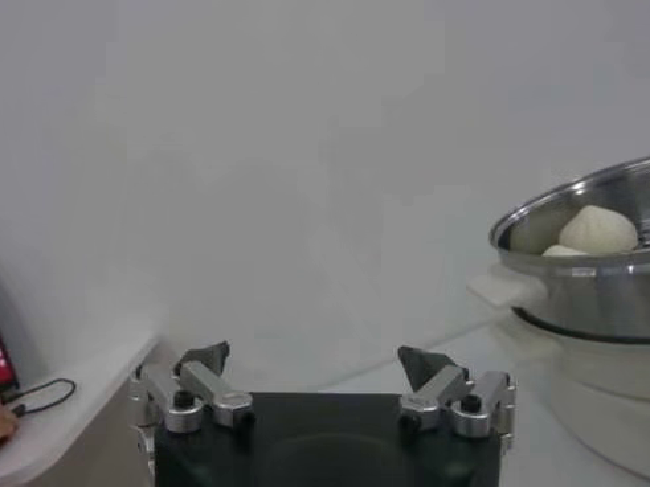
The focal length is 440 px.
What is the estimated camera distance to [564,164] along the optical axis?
2.368 feet

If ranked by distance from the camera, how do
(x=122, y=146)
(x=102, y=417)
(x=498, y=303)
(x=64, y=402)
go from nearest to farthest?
(x=498, y=303), (x=64, y=402), (x=122, y=146), (x=102, y=417)

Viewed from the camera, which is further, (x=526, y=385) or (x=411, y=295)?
(x=411, y=295)

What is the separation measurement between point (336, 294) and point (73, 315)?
0.46 meters

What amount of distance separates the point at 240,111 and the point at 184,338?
0.39 m

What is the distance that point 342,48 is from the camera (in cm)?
68.3

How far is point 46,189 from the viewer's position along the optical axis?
69.6 cm

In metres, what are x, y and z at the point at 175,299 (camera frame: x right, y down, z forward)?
(-0.257, 0.096, 0.733)

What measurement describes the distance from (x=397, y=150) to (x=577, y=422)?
444 mm

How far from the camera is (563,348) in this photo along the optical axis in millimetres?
399

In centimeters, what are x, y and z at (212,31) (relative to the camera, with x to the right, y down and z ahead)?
(-17.5, -32.9, 67.0)

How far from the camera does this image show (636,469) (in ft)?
1.31

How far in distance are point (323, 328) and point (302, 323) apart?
3.8cm

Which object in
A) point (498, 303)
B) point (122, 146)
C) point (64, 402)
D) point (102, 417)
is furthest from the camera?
point (102, 417)

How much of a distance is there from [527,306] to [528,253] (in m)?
0.14

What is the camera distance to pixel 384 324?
0.75m

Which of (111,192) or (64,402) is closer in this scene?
(64,402)

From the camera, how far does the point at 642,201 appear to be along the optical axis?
0.53m

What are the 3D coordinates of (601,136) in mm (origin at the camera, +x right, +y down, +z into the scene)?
(435, -168, 716)

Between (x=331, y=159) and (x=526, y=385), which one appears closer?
(x=526, y=385)

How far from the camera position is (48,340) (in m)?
0.73

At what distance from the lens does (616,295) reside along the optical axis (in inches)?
13.32

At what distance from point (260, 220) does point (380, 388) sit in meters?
0.33
